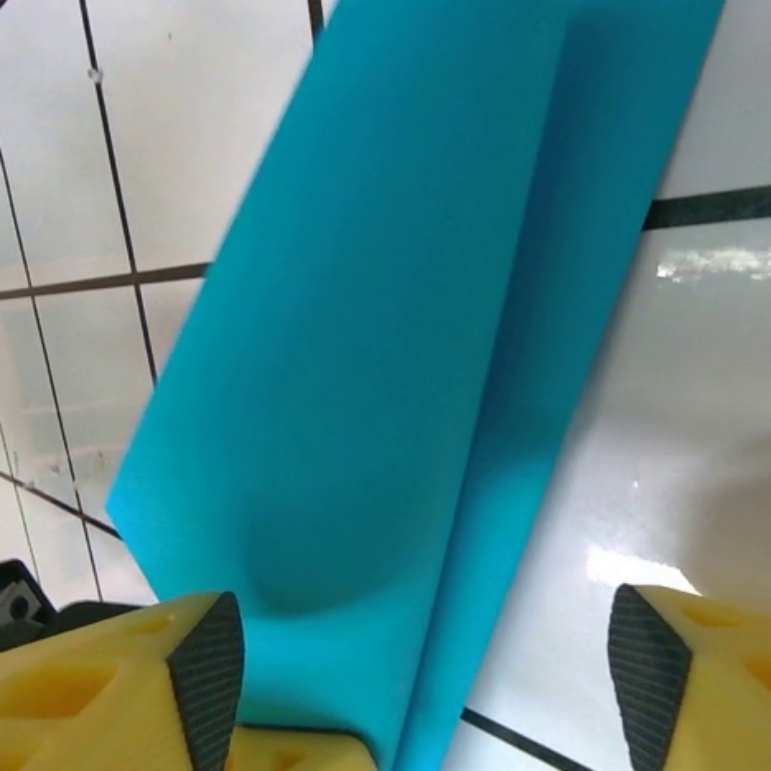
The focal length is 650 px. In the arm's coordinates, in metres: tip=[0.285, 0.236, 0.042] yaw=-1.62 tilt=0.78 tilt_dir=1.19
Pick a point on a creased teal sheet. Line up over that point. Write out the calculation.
Creased teal sheet: at (640, 33)
Spot straight below the gripper: (547, 544)
Gap right in the image ≈ 0.014 m
Gap up in the image ≈ 0.080 m
Image right, in the arm's axes = (cos(yaw), sin(yaw)) = (cos(-1.62), sin(-1.62)) = (-0.049, -0.999)
Image up, in the arm's axes = (-sin(yaw), cos(yaw)) = (0.999, -0.049)
Move = gap right * image right + gap up * image up = 0.014 * (-0.049, -0.999) + 0.080 * (0.999, -0.049) = (0.079, -0.018) m
New position = tip + move = (0.285, 0.236) + (0.079, -0.018) = (0.364, 0.218) m
Distance to move = sqrt(0.079^2 + (-0.018)^2) = 0.081 m
Lined up to begin with (within 0.02 m)? 0.081 >= 0.02, so no
